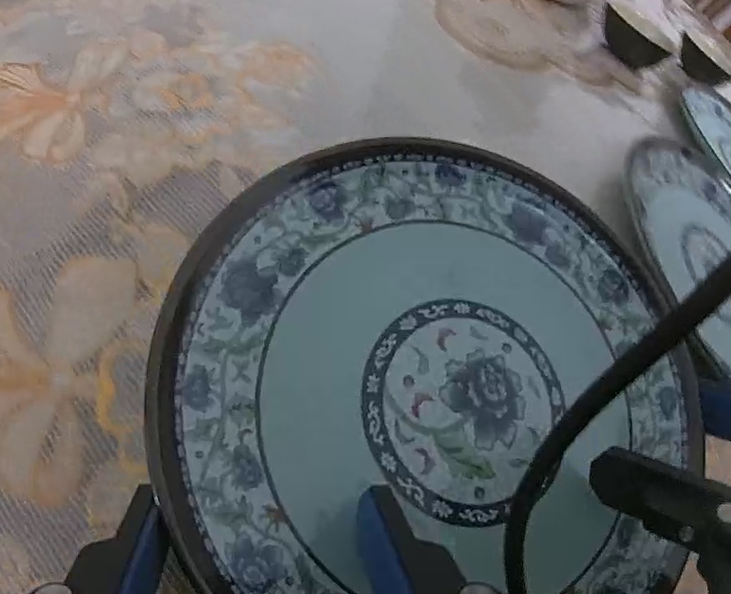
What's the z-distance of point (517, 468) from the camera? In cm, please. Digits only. 13.6
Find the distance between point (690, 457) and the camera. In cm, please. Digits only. 14.3
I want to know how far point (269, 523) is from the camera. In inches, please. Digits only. 4.3
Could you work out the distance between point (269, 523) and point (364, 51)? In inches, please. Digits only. 8.1
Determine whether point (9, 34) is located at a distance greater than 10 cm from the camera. Yes.
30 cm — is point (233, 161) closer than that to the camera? Yes.
